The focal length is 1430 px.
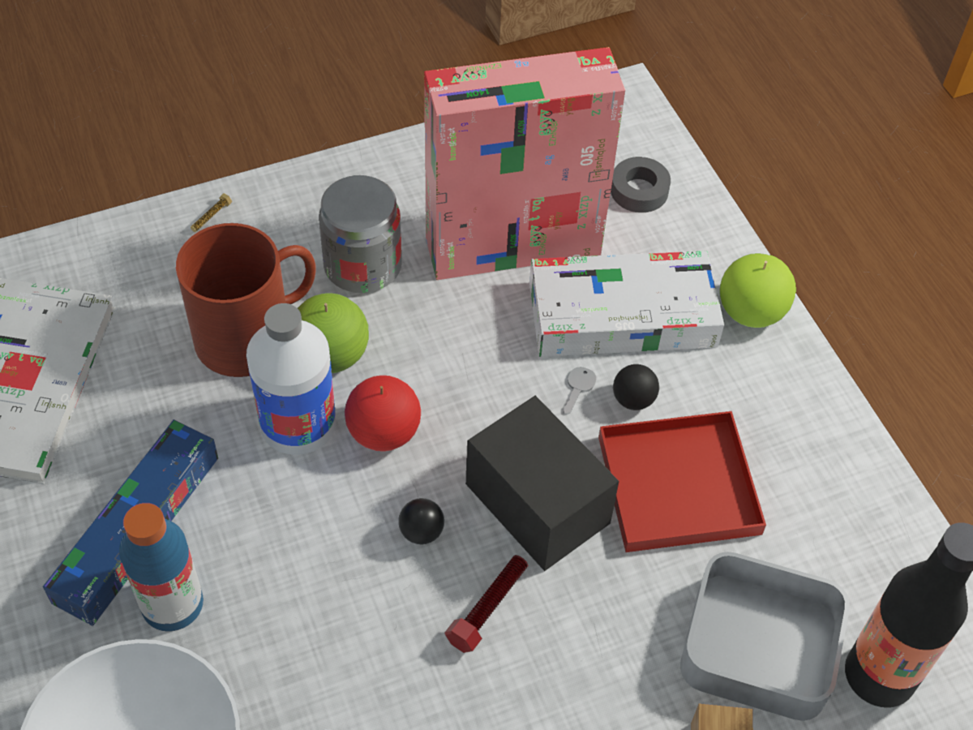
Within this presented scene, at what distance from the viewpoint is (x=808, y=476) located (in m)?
1.293

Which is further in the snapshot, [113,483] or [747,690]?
[113,483]

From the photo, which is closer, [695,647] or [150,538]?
[150,538]

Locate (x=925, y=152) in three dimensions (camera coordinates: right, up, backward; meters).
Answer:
(0.813, 0.393, -2.654)

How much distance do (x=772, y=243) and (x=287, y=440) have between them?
1447 mm

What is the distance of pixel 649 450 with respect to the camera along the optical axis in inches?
51.20

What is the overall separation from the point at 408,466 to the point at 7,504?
35.1 centimetres

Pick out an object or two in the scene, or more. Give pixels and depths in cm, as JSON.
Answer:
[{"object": "bolt", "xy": [212, 212], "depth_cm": 144.0}, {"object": "ball", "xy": [421, 521], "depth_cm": 121.3}]

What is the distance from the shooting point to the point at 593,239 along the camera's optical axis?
4.624 ft

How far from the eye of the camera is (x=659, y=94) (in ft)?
5.137

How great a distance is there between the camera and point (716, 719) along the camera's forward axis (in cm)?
111.5

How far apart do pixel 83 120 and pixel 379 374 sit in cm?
151.8

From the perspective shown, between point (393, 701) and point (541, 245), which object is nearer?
point (393, 701)

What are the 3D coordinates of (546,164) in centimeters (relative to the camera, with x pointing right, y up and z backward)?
(5.4, 18.2, -130.3)

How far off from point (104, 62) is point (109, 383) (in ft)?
5.131

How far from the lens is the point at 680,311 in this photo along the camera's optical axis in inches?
53.13

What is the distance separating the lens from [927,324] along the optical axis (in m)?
2.426

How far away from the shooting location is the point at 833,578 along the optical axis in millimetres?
1235
